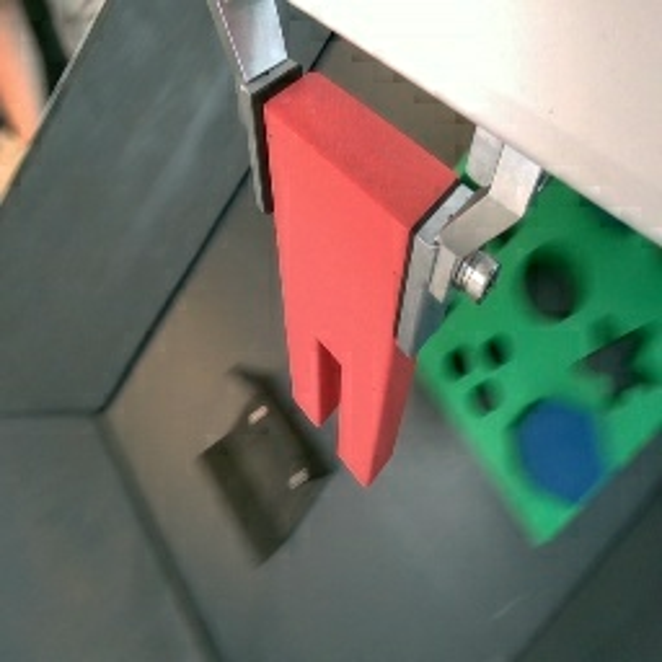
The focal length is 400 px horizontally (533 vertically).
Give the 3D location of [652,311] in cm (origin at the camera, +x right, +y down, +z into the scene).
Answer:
(25.8, -1.1, 31.2)

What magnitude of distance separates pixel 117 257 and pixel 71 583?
0.998 ft

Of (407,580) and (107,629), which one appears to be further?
(107,629)

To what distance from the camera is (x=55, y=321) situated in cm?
53.9

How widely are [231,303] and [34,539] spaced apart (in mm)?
322

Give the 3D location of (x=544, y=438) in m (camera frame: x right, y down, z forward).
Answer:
(0.135, 0.049, 0.244)

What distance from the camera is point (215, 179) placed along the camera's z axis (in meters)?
0.526

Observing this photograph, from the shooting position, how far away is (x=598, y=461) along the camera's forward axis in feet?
0.766

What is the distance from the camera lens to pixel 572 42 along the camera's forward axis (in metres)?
0.060

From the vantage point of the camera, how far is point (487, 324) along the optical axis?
0.357 meters

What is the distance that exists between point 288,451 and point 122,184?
13.19 inches

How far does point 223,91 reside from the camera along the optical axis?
0.502 m

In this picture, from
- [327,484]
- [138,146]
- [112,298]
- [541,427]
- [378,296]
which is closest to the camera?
[378,296]

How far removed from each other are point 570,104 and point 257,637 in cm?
50.1

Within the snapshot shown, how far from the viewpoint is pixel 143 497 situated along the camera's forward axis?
54.0cm

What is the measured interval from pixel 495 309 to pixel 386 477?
0.169 meters

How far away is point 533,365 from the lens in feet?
1.113

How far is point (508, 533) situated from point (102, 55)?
0.588m

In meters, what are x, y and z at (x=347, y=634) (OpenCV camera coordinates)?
(0.026, 0.239, 0.419)

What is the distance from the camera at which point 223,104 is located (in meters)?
0.506

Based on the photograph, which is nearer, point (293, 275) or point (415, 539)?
point (293, 275)

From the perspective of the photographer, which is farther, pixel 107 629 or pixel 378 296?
pixel 107 629

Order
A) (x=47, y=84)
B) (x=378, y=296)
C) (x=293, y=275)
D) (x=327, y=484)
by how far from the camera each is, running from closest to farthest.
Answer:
(x=378, y=296) → (x=293, y=275) → (x=327, y=484) → (x=47, y=84)
